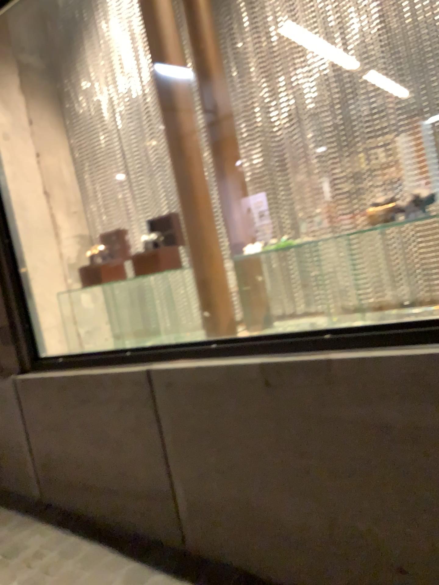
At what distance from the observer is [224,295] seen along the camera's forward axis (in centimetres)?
174

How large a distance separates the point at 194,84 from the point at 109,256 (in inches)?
36.5

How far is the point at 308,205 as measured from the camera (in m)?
2.00

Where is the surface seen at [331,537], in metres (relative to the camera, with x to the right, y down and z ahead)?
(0.33, 0.74, 1.45)

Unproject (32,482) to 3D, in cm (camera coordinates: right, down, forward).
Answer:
(-85, 90, 225)

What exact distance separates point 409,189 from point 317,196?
0.35 meters

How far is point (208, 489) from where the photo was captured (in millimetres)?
1686

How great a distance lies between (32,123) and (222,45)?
103cm

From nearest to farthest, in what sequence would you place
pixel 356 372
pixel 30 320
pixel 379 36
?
1. pixel 356 372
2. pixel 379 36
3. pixel 30 320

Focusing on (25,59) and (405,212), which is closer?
(405,212)

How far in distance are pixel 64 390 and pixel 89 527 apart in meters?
0.54

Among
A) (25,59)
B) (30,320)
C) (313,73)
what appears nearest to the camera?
(313,73)

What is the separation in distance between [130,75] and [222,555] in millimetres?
2085

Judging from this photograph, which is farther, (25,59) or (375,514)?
(25,59)

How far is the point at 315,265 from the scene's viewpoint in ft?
6.55

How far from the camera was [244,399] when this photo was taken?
5.05 feet

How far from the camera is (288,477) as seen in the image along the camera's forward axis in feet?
4.92

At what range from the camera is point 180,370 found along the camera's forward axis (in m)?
1.66

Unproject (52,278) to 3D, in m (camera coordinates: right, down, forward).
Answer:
(-0.80, -0.04, 2.37)

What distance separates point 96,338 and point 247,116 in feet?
4.49

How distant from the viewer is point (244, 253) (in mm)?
1900

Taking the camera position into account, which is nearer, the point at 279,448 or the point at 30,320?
the point at 279,448

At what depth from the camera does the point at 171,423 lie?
173 centimetres
